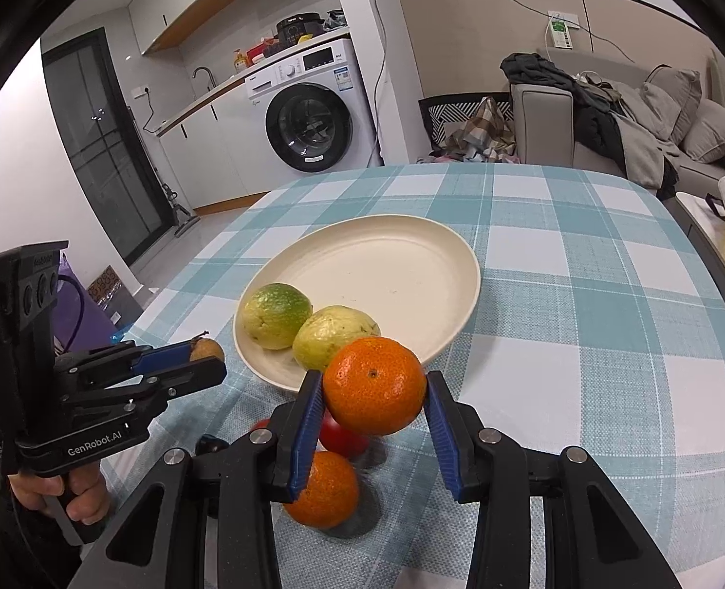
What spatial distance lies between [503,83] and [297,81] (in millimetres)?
1099

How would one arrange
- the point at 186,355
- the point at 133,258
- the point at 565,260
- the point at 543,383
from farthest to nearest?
the point at 133,258
the point at 565,260
the point at 186,355
the point at 543,383

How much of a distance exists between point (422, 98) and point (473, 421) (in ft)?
6.038

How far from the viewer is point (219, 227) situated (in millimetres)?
1885

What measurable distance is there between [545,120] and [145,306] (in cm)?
203.5

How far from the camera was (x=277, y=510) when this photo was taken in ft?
0.437

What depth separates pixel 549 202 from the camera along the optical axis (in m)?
0.298

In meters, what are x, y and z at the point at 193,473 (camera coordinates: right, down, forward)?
(-0.047, 0.048, 0.061)

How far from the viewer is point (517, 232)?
10.48 inches

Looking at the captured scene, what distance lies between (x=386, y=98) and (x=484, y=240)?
1.172m

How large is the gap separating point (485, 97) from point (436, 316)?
1.661 metres

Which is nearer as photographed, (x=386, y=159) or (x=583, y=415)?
(x=583, y=415)

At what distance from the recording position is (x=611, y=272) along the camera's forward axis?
19.4cm

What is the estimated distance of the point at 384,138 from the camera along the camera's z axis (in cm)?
125.7

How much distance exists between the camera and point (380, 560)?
4.05 inches

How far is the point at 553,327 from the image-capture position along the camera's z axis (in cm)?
17.7

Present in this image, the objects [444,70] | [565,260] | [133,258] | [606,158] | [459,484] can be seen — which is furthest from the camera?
[133,258]

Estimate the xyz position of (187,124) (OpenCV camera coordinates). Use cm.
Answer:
(-124.0, -120.8, 159.5)

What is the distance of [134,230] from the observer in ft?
5.974

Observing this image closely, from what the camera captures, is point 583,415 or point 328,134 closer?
point 583,415

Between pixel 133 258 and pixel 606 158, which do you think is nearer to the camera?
pixel 606 158

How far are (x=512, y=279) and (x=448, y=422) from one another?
0.585 ft

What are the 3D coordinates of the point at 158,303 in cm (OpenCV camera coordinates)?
(-29.4, 0.9, 35.8)
